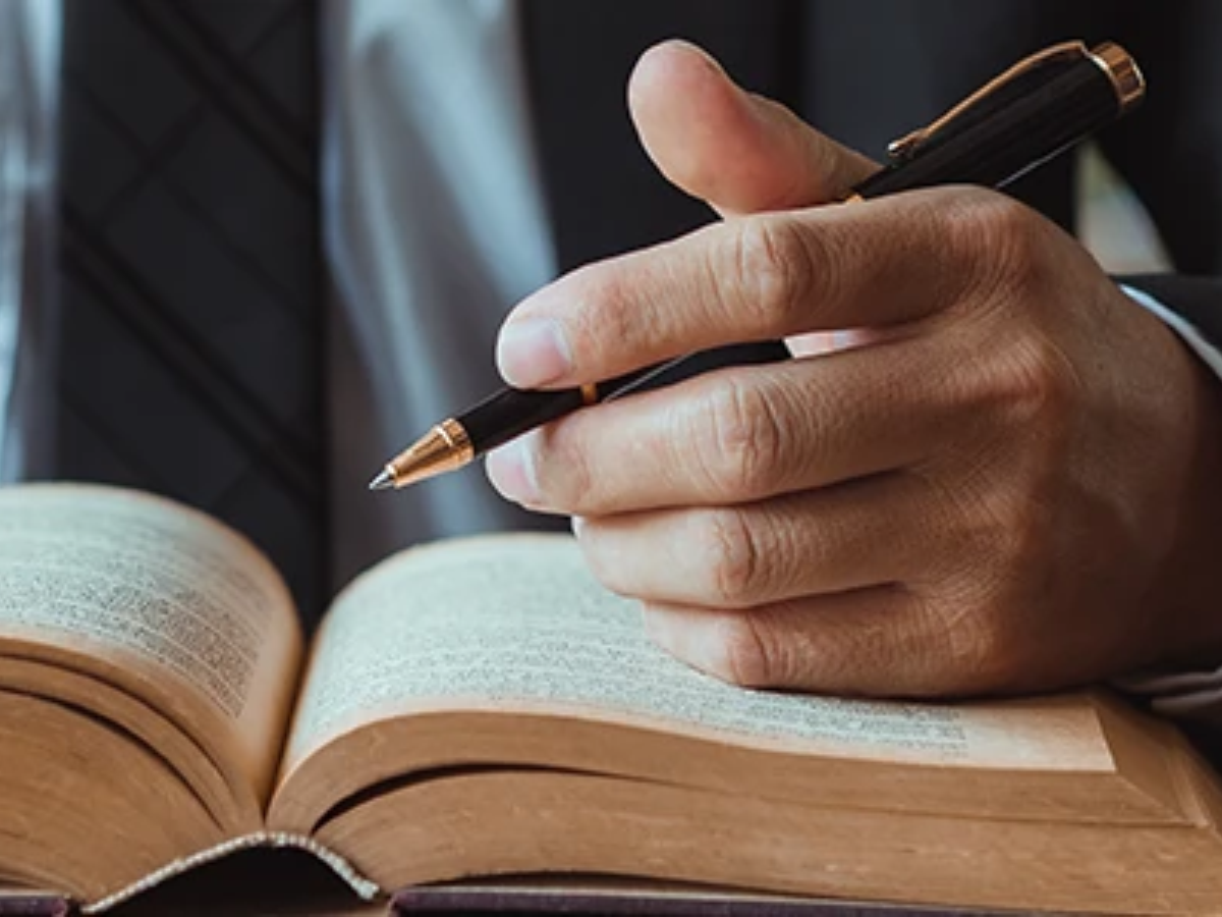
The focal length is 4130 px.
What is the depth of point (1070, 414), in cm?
58.5
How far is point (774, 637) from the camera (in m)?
0.57
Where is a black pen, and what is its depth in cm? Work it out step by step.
Position in the image: (914, 160)
Opposite edges: (368, 481), (1131, 62)
Size in pixels = sqrt((1131 - 368)^2 + (481 - 62)^2) = 870 px
True size: about 13.0 cm
Depth = focal length * true size / size in pixels = 4130 * 13.0 / 870 = 61.7 cm
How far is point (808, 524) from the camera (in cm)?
56.8
